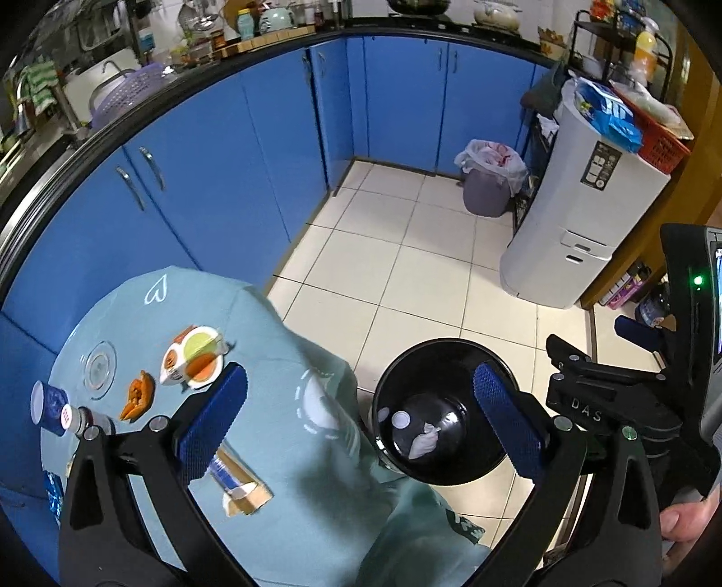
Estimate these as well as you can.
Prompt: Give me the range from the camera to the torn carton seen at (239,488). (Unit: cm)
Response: 17.8 cm

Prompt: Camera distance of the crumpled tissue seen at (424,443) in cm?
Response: 50.6 cm

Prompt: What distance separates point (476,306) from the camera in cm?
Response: 94.2 cm

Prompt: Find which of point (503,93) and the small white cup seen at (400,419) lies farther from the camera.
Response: Point (503,93)

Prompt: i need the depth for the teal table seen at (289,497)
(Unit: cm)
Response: 17.8 cm

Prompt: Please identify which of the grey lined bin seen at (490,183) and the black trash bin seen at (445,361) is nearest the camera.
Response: The black trash bin

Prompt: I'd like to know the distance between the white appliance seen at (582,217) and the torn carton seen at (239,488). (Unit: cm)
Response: 90.9 cm

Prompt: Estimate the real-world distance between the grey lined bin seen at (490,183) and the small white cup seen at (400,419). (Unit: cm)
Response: 98.5 cm

